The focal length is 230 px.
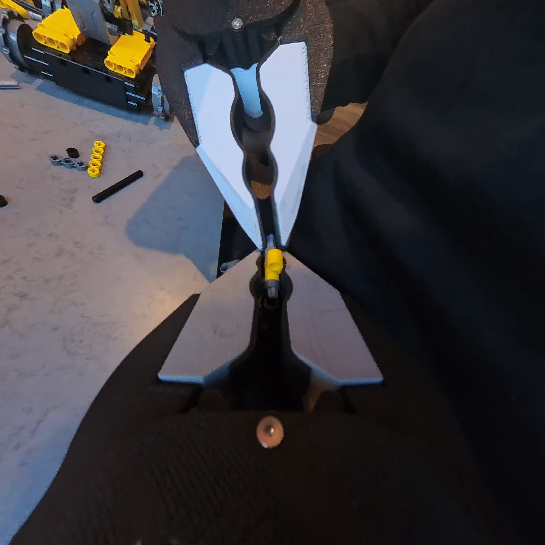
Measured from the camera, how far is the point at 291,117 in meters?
0.114

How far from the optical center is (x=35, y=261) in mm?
140

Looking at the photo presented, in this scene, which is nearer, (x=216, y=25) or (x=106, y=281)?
(x=216, y=25)

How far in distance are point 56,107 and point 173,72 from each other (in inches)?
6.41

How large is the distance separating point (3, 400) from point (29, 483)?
0.039 metres

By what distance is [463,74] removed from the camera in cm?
10.5

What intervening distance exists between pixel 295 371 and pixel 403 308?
6.8 cm

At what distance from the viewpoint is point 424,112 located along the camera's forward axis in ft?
0.385

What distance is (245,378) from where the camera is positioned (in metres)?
0.074

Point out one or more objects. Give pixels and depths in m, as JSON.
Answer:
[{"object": "black axle", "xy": [118, 186], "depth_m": 0.181}, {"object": "thin grey axle", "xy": [270, 239], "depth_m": 0.127}, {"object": "yellow beam", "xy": [97, 159], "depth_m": 0.190}, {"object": "grey beam", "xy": [69, 162], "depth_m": 0.179}, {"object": "marbled table", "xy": [73, 295], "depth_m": 0.139}, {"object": "small yellow connector", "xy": [272, 264], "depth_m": 0.113}]

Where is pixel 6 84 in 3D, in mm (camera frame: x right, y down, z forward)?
(-219, -155, 188)

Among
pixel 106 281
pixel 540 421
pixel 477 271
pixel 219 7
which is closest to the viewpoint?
pixel 540 421

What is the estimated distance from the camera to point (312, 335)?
0.253 feet

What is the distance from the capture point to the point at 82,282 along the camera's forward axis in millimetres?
144

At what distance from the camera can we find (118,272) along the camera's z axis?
15.4 cm

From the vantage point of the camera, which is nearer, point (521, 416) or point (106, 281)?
point (521, 416)

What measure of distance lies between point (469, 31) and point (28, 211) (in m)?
0.267

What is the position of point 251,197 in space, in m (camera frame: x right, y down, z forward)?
(-0.011, -0.038, 0.117)
